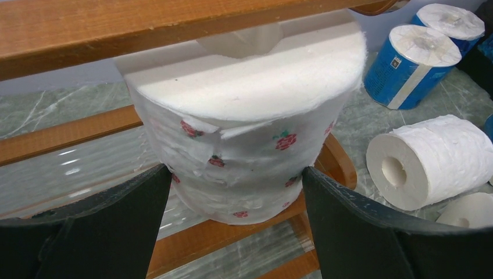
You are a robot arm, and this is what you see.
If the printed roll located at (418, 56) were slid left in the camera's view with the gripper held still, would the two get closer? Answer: yes
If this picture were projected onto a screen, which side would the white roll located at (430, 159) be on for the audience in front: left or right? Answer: right
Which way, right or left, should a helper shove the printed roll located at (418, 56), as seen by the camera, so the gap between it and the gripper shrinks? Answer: left
